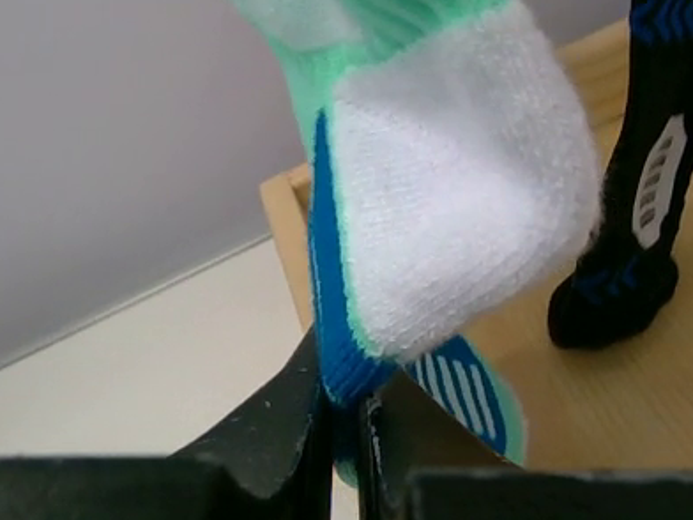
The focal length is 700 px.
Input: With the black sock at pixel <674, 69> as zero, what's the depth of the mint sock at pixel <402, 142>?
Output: -119 millimetres
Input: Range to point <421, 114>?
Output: 86 millimetres
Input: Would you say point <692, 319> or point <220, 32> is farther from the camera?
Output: Point <220, 32>
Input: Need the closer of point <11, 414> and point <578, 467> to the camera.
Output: Point <578, 467>
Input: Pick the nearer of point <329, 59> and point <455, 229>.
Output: Point <455, 229>
